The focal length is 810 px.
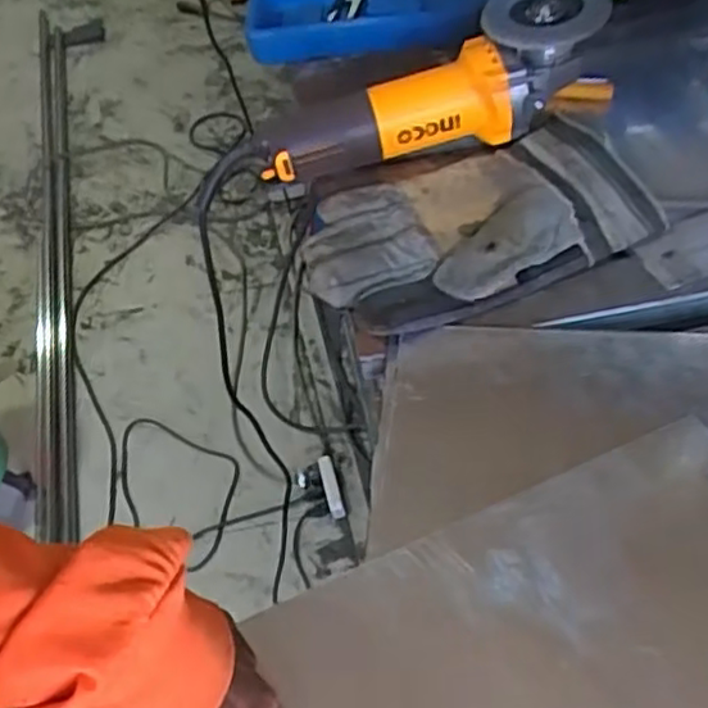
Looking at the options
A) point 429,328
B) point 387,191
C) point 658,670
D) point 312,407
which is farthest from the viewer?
point 312,407

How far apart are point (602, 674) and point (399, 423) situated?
7.23 inches

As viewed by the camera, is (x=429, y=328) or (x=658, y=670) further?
(x=429, y=328)

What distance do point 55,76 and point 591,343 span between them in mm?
2218

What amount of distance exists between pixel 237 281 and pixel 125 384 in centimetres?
34.6

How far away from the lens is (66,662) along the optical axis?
27.8 centimetres

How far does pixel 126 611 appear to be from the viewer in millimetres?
287

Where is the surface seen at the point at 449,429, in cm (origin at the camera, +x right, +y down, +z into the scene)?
(5.9, 4.6, 49.6)

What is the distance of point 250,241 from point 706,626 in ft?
5.340

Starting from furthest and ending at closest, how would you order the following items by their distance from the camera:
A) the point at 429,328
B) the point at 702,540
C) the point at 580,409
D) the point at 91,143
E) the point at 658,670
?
the point at 91,143
the point at 429,328
the point at 580,409
the point at 702,540
the point at 658,670

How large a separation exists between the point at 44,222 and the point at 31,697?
1876 millimetres

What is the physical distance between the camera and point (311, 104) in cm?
71.0

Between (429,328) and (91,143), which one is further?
(91,143)

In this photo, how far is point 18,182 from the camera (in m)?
2.110

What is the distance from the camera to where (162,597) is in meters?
0.304

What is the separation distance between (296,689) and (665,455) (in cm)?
24.5

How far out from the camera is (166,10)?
2633mm

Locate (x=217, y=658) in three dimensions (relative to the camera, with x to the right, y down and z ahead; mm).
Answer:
(-54, 120, 320)

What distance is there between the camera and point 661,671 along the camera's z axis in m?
0.388

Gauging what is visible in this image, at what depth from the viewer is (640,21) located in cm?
77.3

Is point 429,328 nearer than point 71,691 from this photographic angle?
No

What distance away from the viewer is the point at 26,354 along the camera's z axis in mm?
1741

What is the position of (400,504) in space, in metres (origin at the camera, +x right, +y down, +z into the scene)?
(0.027, 0.086, 0.461)
